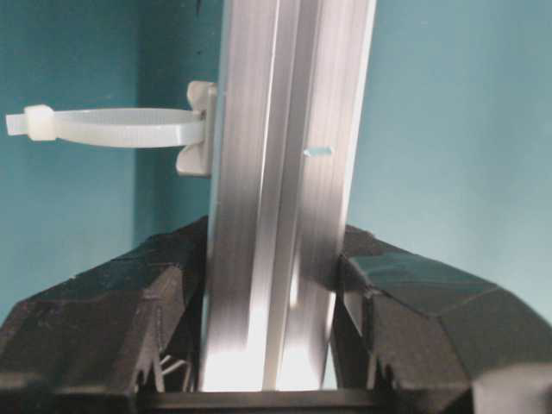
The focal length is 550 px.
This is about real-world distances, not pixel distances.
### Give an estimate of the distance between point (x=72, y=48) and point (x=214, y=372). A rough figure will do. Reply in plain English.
Estimated: 13 cm.

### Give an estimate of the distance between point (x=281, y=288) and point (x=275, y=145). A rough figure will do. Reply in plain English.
Estimated: 3 cm.

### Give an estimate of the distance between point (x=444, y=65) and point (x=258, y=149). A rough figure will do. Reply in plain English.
Estimated: 11 cm.

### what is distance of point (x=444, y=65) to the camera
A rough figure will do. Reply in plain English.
19 cm, roughly.

